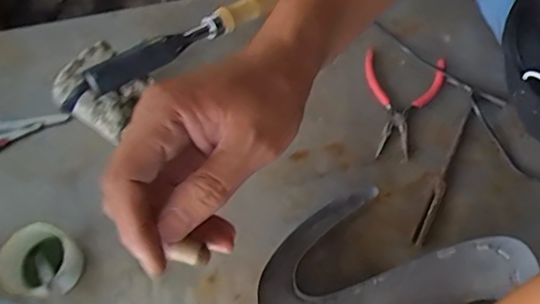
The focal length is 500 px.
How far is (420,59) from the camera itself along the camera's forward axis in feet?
2.129

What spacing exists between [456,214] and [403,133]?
0.375ft

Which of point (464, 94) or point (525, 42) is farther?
point (464, 94)

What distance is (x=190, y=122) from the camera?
0.816 ft

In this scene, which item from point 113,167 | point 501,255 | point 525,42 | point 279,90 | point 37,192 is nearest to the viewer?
point 113,167

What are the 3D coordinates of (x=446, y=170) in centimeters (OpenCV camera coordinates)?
(20.8, 2.2, 57.3)

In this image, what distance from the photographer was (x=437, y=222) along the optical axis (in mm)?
557

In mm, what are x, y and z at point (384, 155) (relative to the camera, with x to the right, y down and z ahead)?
(138, 4, 593)

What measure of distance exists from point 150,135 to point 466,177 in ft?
1.473

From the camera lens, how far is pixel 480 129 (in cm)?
60.3

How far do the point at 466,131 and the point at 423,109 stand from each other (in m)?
0.059

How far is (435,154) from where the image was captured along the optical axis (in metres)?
0.588

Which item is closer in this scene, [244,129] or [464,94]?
[244,129]

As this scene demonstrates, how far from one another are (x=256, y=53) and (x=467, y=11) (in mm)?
484

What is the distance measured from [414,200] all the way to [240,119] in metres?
0.369

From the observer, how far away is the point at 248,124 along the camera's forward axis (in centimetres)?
25.6

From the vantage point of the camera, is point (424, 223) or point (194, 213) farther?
point (424, 223)

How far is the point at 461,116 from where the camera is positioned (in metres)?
0.600

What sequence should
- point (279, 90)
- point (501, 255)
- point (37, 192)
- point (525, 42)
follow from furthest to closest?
point (37, 192), point (501, 255), point (525, 42), point (279, 90)

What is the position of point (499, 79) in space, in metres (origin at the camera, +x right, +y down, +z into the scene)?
(0.296, -0.094, 0.623)

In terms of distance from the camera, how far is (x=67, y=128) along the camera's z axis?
24.17 inches

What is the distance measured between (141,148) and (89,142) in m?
0.398

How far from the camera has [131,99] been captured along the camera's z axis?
0.567 m
